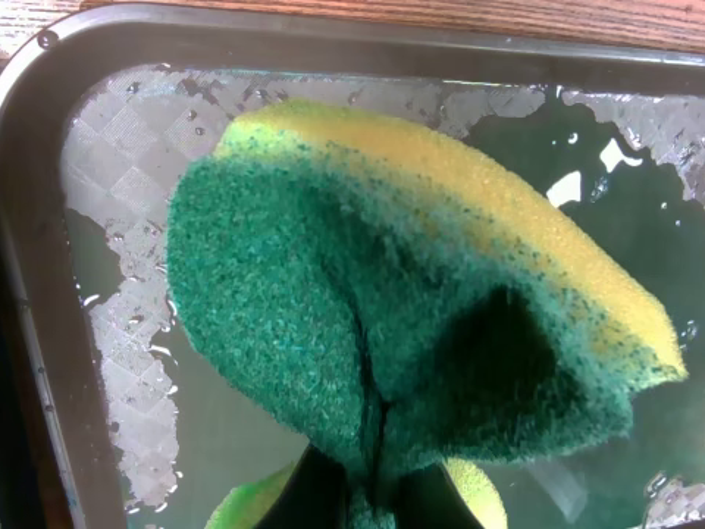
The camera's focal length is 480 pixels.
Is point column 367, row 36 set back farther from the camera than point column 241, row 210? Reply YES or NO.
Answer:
YES
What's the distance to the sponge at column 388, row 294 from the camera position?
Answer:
6.8 centimetres
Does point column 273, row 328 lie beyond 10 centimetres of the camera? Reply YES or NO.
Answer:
NO
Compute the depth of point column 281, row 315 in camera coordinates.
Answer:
7.2 centimetres
